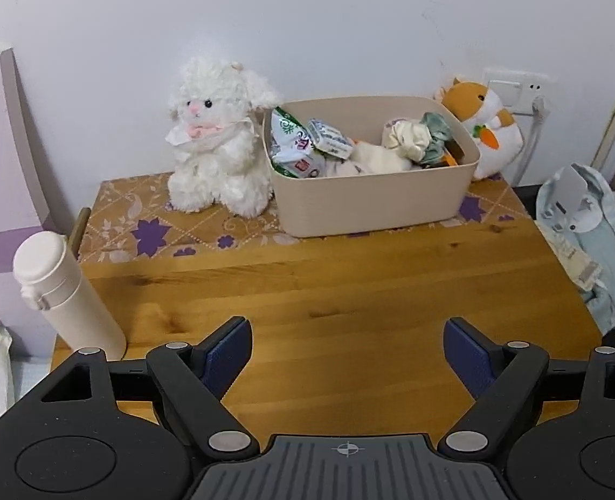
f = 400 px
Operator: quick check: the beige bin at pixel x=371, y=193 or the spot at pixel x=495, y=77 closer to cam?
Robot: The closer one is the beige bin at pixel x=371, y=193.
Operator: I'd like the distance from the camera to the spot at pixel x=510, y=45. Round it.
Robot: Its depth is about 56 cm.
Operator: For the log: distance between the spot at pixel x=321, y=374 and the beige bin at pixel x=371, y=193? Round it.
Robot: It's about 24 cm.
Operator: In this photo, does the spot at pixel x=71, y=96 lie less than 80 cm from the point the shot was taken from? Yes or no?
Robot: yes
